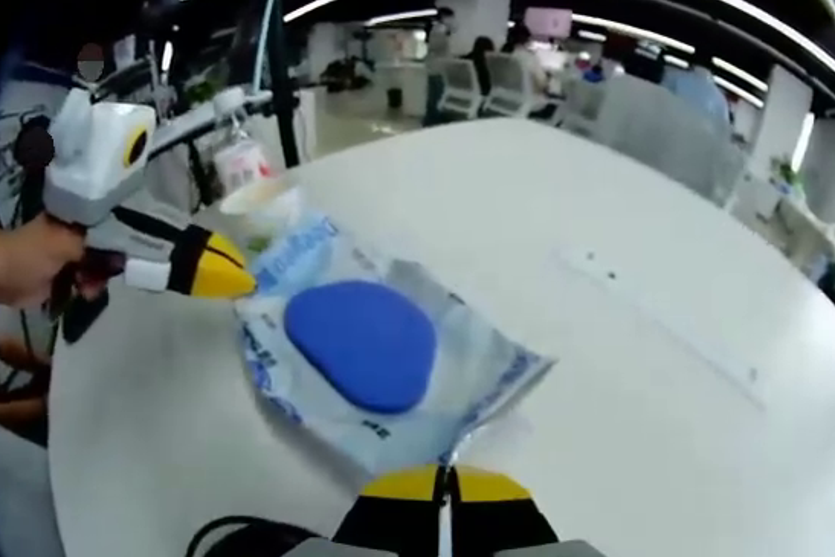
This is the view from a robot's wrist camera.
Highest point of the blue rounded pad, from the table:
4.4cm
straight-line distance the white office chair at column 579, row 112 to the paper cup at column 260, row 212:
240.0cm
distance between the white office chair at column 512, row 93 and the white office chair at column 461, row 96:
53.6cm
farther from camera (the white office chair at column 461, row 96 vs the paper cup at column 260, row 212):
the white office chair
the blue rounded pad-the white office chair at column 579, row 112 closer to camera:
the blue rounded pad
